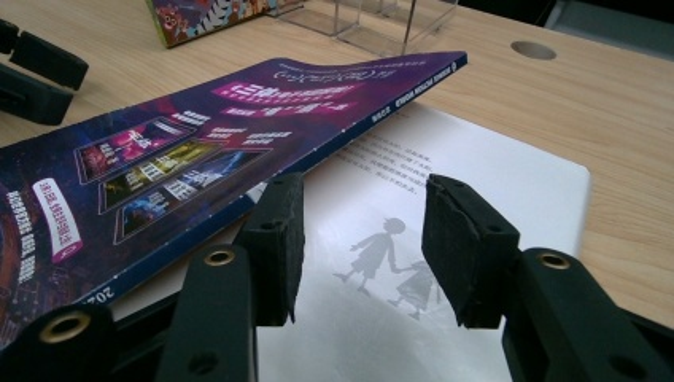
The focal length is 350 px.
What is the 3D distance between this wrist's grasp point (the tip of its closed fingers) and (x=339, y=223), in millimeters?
34

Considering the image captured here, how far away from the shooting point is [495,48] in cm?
38.7

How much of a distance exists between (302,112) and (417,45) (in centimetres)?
24.3

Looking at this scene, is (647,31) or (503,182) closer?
(503,182)

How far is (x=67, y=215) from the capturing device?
0.545ft

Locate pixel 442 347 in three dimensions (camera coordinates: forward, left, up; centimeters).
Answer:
(11.2, -3.5, -5.1)

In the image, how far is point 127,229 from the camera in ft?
0.425

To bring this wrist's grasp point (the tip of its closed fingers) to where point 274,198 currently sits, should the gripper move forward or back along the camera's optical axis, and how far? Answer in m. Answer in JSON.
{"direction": "back", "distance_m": 0.024}

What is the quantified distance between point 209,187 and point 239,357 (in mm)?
101

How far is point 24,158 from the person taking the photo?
0.208 meters

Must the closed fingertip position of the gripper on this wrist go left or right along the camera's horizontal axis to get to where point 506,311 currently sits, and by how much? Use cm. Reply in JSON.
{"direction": "right", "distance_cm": 2.8}

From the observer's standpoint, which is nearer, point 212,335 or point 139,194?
point 212,335

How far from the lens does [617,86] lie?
34.1cm

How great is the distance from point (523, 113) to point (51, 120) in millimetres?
343

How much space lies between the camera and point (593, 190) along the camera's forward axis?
0.231m

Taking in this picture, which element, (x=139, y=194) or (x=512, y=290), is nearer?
(x=512, y=290)

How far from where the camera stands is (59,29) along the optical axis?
34.8 cm

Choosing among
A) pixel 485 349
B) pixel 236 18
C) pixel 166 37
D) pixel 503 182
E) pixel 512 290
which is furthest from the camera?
pixel 236 18

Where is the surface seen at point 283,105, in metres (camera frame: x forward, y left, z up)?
(0.217, 0.033, 0.053)

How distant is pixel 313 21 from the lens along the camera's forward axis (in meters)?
0.398

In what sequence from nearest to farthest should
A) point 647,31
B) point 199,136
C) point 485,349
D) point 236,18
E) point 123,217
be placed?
1. point 485,349
2. point 123,217
3. point 199,136
4. point 236,18
5. point 647,31

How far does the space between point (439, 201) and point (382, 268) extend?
47mm

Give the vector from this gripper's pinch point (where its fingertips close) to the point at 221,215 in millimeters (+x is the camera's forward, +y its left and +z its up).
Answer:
(3, 47, -2)

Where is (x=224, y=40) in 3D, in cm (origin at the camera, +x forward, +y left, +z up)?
(35.3, 11.4, 15.4)

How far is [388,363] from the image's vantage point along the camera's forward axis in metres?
0.108

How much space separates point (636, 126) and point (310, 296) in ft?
1.073
